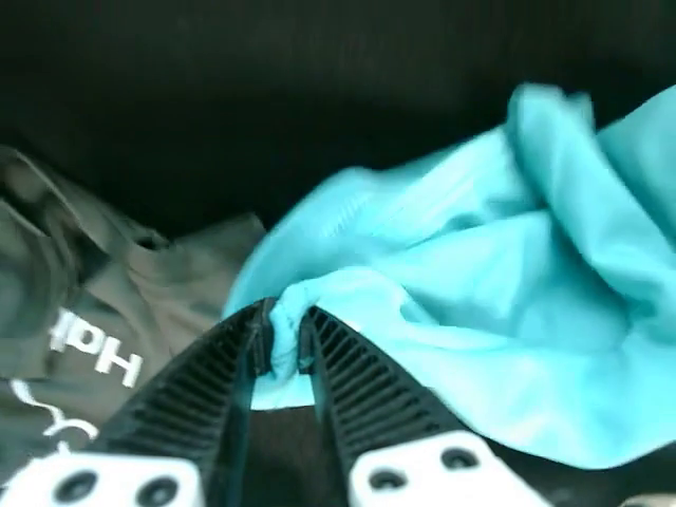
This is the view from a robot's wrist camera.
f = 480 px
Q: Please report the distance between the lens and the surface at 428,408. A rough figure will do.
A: It's roughly 9 cm from the lens.
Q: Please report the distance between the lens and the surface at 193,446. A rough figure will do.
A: It's roughly 8 cm from the lens.
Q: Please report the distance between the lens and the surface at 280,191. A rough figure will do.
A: It's roughly 24 cm from the lens.
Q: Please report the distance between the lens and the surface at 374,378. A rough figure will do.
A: It's roughly 10 cm from the lens.
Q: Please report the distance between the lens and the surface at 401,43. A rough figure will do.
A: It's roughly 23 cm from the lens.
